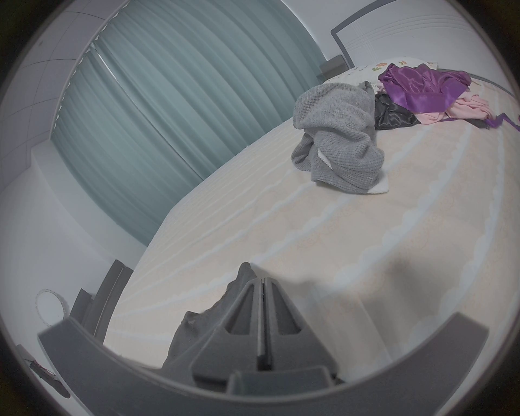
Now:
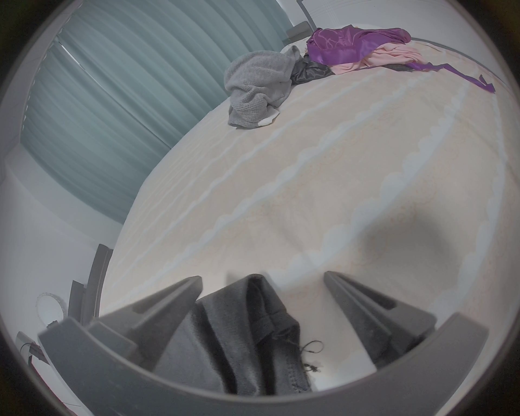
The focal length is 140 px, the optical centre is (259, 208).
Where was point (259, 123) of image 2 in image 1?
[370, 191]
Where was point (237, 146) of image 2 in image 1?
[340, 222]
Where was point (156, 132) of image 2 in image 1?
[189, 161]
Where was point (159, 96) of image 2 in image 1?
[195, 125]
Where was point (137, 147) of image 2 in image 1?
[168, 174]
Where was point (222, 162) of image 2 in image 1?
[319, 246]
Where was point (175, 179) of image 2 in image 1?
[219, 236]
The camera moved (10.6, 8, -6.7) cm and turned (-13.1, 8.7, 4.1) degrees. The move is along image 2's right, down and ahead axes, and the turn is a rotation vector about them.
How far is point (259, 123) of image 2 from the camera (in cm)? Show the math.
Same point in image 1: (370, 191)
Lens distortion: too large to triangulate
Estimated depth ≈ 21.4 cm
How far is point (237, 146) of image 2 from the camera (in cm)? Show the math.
Same point in image 1: (340, 222)
Lens distortion: too large to triangulate
Estimated depth ≈ 22.6 cm
